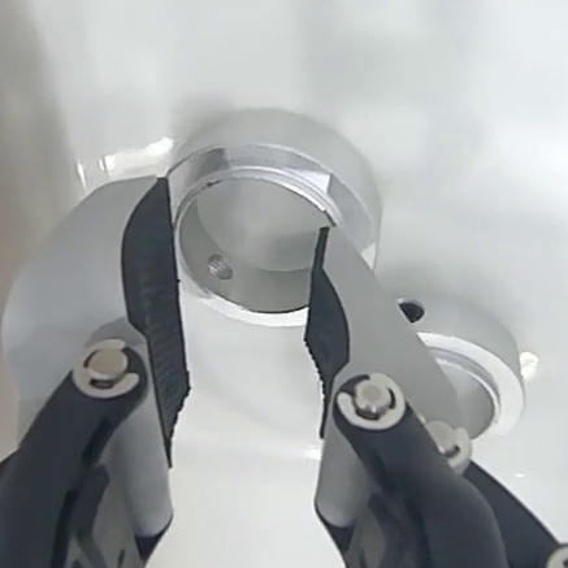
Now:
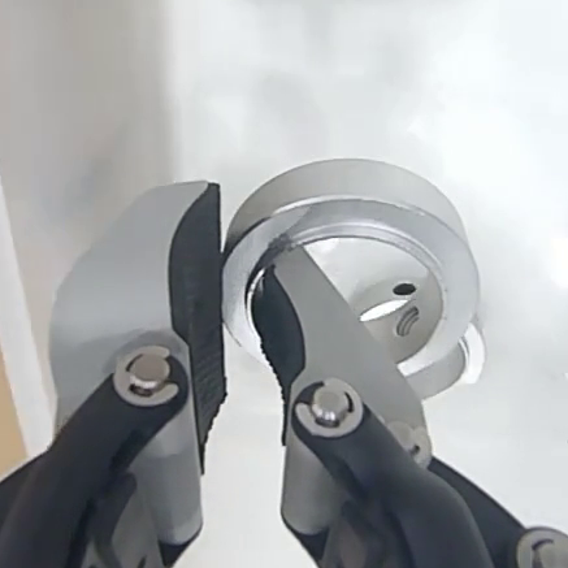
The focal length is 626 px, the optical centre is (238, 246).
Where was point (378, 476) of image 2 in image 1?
on the gripper
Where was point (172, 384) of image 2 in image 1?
on the gripper
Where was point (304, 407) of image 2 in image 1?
on the gripper
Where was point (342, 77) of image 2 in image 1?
out of view
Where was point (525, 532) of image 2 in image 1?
on the gripper
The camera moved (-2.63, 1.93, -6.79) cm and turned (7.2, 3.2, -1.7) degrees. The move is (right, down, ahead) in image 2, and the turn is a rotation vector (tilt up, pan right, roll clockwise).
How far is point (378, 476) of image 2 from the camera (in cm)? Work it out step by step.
Same point in image 1: it moves with the camera, so can't triangulate
Estimated depth ≈ 7.8 cm
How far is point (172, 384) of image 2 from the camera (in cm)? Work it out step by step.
Same point in image 1: it moves with the camera, so can't triangulate
Estimated depth ≈ 8.9 cm
